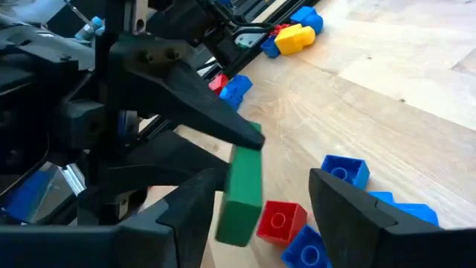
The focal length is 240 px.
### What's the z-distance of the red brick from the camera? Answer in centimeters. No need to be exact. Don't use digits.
Twenty centimetres

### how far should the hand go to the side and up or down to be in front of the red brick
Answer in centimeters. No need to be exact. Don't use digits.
Right two centimetres and down eight centimetres

